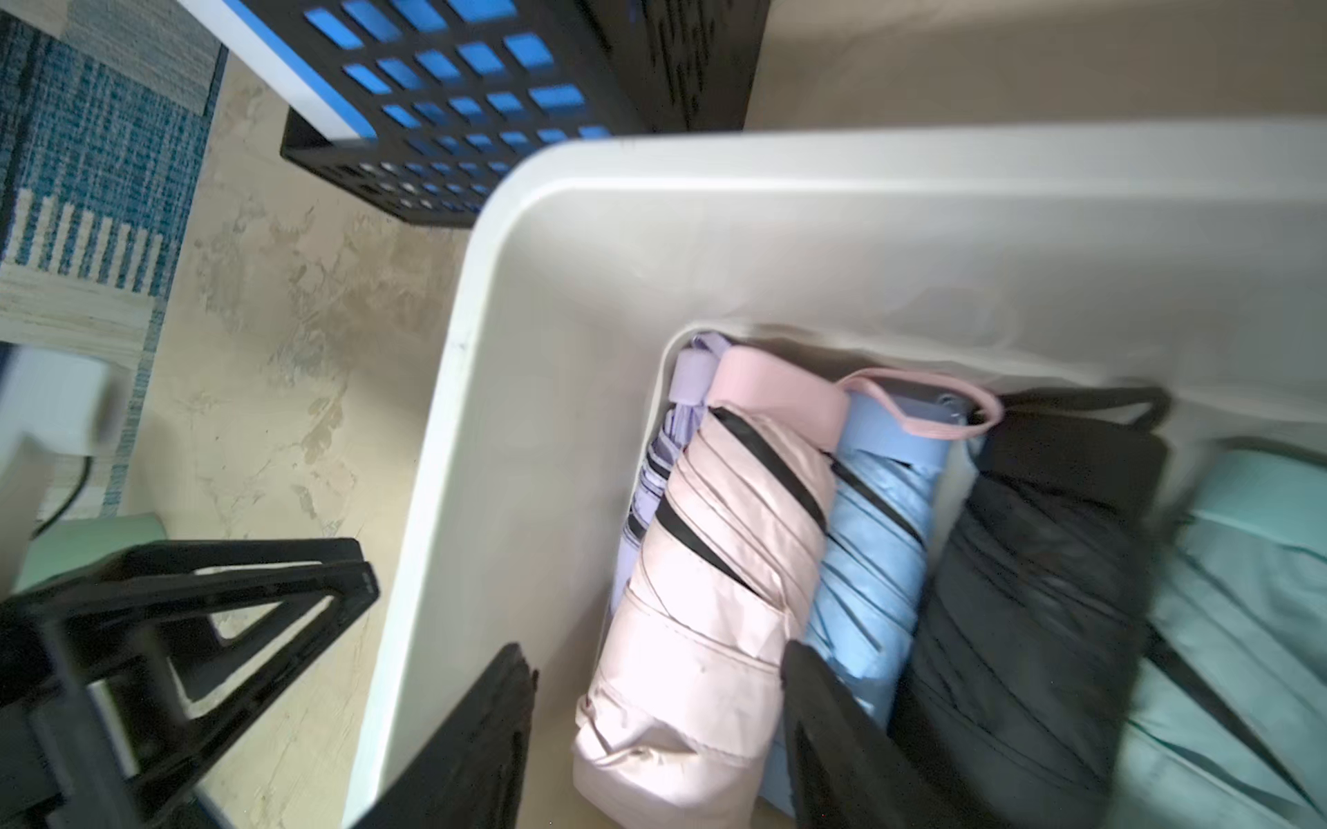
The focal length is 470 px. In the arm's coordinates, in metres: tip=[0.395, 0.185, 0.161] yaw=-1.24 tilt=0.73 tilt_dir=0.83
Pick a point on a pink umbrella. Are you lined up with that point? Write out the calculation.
Pink umbrella: at (719, 574)
Going straight down, the gripper lands at: (733, 610)
Offset right in the image ≈ -0.005 m
Offset up in the image ≈ 0.010 m
Image right, in the arm's axes = (cos(yaw), sin(yaw)) = (cos(-1.24), sin(-1.24)) = (0.325, -0.946)
Image up, in the arm's axes = (-sin(yaw), cos(yaw)) = (0.946, 0.325)
Move = offset right × image right + offset up × image up = -0.005 × (0.325, -0.946) + 0.010 × (0.946, 0.325) = (0.008, 0.008) m
Goal = tip + move = (0.395, 0.185) + (0.008, 0.008) = (0.403, 0.193) m
Length of the move = √(0.008² + 0.008²) = 0.011 m
Lined up (within 0.02 m)? 0.011 < 0.02, so yes
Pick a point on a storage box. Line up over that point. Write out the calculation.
Storage box: at (503, 358)
Going straight down, the gripper lands at: (733, 610)
Offset right in the image ≈ -0.053 m
Offset up in the image ≈ 0.069 m
Image right, in the arm's axes = (cos(yaw), sin(yaw)) = (cos(-1.24), sin(-1.24)) = (0.325, -0.946)
Image up, in the arm's axes = (-sin(yaw), cos(yaw)) = (0.946, 0.325)
Move = offset right × image right + offset up × image up = -0.053 × (0.325, -0.946) + 0.069 × (0.946, 0.325) = (0.048, 0.073) m
Goal = tip + move = (0.395, 0.185) + (0.048, 0.073) = (0.443, 0.258) m
Length of the move = √(0.048² + 0.073²) = 0.087 m
Lined up already (within 0.02 m)? 0.087 ≥ 0.02, so no
